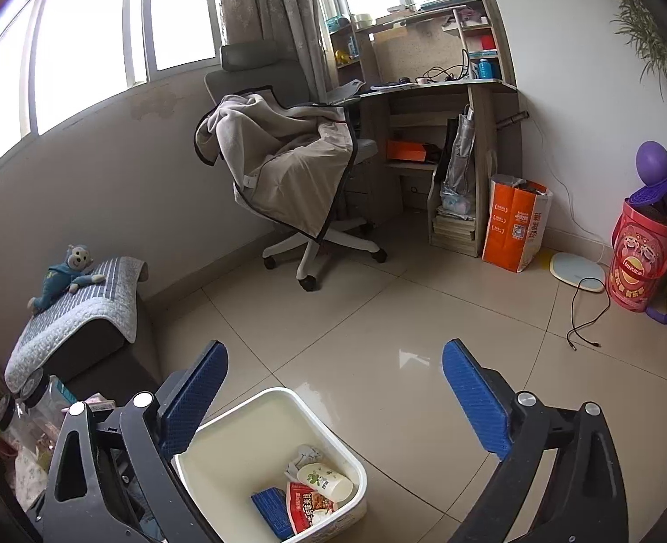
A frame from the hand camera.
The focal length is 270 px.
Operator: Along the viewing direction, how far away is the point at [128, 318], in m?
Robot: 0.602 m
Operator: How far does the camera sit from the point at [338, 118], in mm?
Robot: 946 mm
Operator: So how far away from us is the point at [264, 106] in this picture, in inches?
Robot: 31.8 in
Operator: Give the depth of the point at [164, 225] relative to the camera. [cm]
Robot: 106.9 cm
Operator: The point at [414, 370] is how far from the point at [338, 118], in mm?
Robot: 928 mm
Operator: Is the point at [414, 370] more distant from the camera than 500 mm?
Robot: Yep
